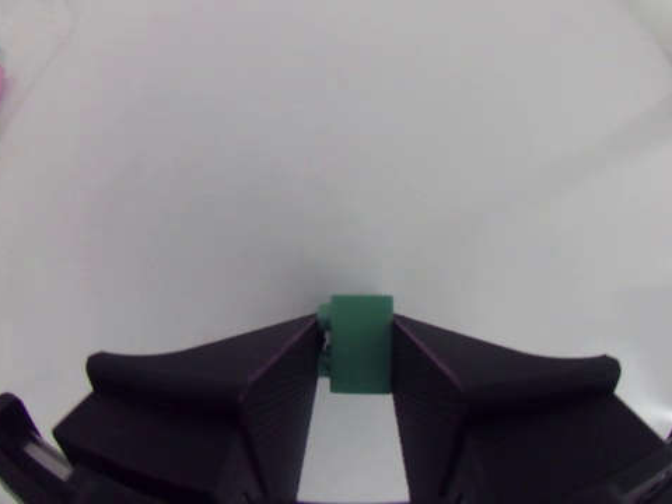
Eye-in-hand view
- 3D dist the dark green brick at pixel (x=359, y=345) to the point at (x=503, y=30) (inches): 8
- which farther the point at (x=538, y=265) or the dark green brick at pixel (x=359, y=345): point at (x=538, y=265)
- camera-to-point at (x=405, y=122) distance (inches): 5
